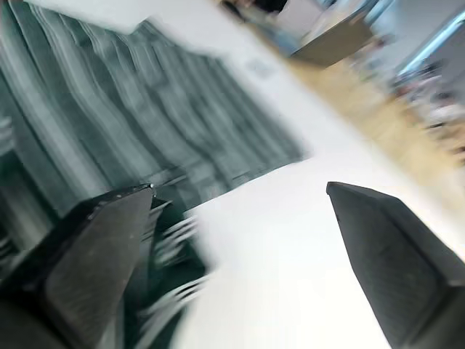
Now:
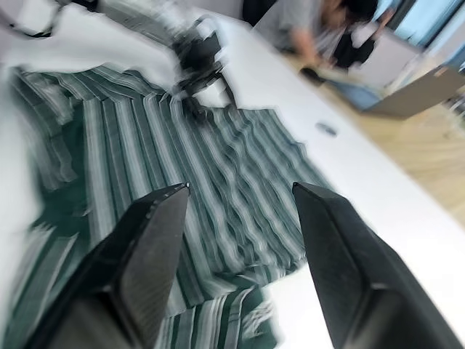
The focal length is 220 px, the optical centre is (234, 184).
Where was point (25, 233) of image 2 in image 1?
out of view
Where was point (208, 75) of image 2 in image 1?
out of view
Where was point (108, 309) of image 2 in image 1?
on the gripper
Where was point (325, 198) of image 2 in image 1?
on the gripper
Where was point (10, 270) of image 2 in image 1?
out of view
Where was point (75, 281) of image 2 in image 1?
on the gripper
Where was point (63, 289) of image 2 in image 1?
on the gripper
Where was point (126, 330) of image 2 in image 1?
on the gripper
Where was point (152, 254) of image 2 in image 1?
on the gripper
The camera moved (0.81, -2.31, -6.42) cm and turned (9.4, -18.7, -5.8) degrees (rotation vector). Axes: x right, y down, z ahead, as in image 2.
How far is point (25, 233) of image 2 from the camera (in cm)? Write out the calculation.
Match in image 1: out of view, so can't triangulate
Estimated depth ≈ 18.3 cm
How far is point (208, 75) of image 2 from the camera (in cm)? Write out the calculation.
Match in image 1: out of view, so can't triangulate
Estimated depth ≈ 34.3 cm
